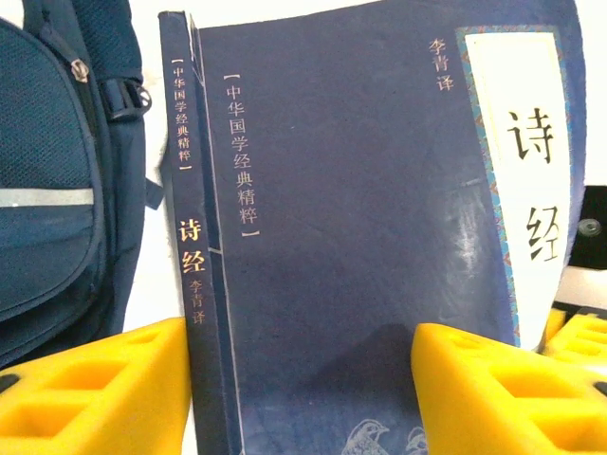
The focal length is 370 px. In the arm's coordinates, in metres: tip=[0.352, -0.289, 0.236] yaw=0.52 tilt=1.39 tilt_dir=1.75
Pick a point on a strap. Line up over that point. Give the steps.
Strap: at (32, 24)
Where the gripper would land: (296, 343)
Offset right in the picture ≈ -0.076 m
Offset up in the picture ≈ 0.200 m
Picture right, in the arm's axes = (cos(yaw), sin(yaw)) = (cos(0.52), sin(0.52)) = (0.868, 0.497)
Picture up, in the arm's axes = (-sin(yaw), cos(yaw)) = (-0.497, 0.868)
Move = offset right * picture right + offset up * picture up = -0.076 * (0.868, 0.497) + 0.200 * (-0.497, 0.868) = (-0.165, 0.136) m
New position = tip + move = (0.352, -0.289) + (-0.165, 0.136) = (0.187, -0.153) m
Distance to move = sqrt((-0.165)^2 + 0.136^2) = 0.214 m
Already lined up (within 0.02 m)? 0.214 >= 0.02, so no
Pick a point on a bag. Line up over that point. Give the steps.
Bag: at (74, 101)
Where the gripper would land: (296, 343)
Offset right in the picture ≈ -0.037 m
Offset up in the picture ≈ 0.163 m
Picture right, in the arm's axes = (cos(yaw), sin(yaw)) = (cos(0.52), sin(0.52)) = (0.868, 0.497)
Picture up, in the arm's axes = (-sin(yaw), cos(yaw)) = (-0.497, 0.868)
Move = offset right * picture right + offset up * picture up = -0.037 * (0.868, 0.497) + 0.163 * (-0.497, 0.868) = (-0.113, 0.123) m
New position = tip + move = (0.352, -0.289) + (-0.113, 0.123) = (0.239, -0.166) m
Distance to move = sqrt((-0.113)^2 + 0.123^2) = 0.167 m
Already lined up (within 0.02 m)? 0.167 >= 0.02, so no
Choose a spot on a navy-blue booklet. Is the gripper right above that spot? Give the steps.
Navy-blue booklet: at (391, 151)
Where the gripper would land: (296, 343)
Offset right in the picture ≈ -0.007 m, ignoring height (the point only appears right of the landing spot because of the viewpoint)
Offset up in the picture ≈ 0.049 m
Picture right, in the arm's axes = (cos(yaw), sin(yaw)) = (cos(0.52), sin(0.52)) = (0.868, 0.497)
Picture up, in the arm's axes = (-sin(yaw), cos(yaw)) = (-0.497, 0.868)
Move = offset right * picture right + offset up * picture up = -0.007 * (0.868, 0.497) + 0.049 * (-0.497, 0.868) = (-0.030, 0.039) m
New position = tip + move = (0.352, -0.289) + (-0.030, 0.039) = (0.322, -0.250) m
Distance to move = sqrt((-0.030)^2 + 0.039^2) = 0.049 m
Lined up (within 0.02 m)? 0.049 >= 0.02, so no
